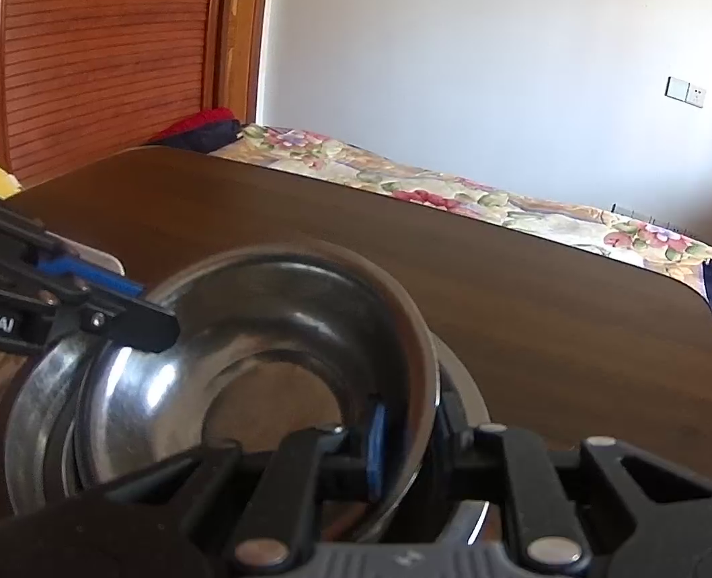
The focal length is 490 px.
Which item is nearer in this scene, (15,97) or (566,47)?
(15,97)

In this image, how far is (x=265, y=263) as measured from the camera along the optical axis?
0.18 meters

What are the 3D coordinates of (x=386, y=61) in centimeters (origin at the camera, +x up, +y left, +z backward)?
(103.3, -12.1, -209.5)

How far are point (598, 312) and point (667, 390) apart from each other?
91mm

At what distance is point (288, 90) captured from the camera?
2.37m

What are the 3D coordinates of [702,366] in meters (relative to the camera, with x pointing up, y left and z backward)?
(-0.056, -0.245, -0.290)

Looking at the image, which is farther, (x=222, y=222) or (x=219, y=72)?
(x=219, y=72)

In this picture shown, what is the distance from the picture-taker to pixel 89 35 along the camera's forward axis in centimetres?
92.4

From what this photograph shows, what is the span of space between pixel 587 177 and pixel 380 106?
0.99 meters

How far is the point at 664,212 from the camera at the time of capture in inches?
71.84

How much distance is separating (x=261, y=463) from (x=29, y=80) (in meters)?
1.12

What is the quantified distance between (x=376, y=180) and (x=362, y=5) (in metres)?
1.19

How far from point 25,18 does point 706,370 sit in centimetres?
122.1

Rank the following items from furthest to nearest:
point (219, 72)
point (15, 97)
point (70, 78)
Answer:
point (219, 72) → point (70, 78) → point (15, 97)

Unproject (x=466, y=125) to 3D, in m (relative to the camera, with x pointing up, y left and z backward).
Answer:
(0.721, -0.473, -2.066)

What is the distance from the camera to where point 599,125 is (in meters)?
1.81

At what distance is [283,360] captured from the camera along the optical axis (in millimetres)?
186

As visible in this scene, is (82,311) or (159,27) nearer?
(82,311)

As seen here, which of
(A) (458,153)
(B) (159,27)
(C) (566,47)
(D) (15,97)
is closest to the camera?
(D) (15,97)

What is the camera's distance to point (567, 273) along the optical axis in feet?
1.29

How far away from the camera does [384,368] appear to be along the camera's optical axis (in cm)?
15.5

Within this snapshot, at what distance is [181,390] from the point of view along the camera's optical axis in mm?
179

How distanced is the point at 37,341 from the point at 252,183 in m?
0.38
